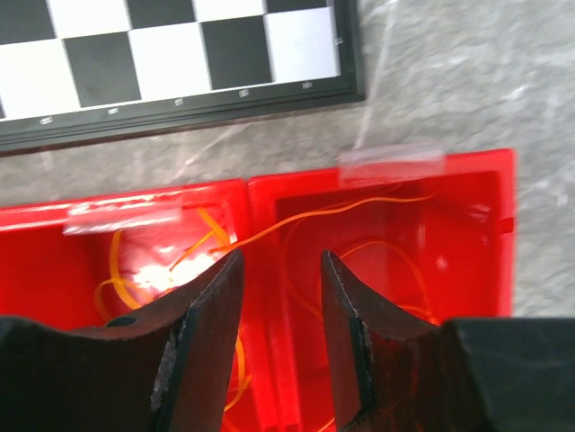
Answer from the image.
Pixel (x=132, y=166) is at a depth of twenty-two centimetres.
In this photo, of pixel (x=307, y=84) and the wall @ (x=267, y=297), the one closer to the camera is the wall @ (x=267, y=297).
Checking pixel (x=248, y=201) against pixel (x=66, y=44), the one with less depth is pixel (x=248, y=201).
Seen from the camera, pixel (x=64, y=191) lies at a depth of twenty-one centimetres.
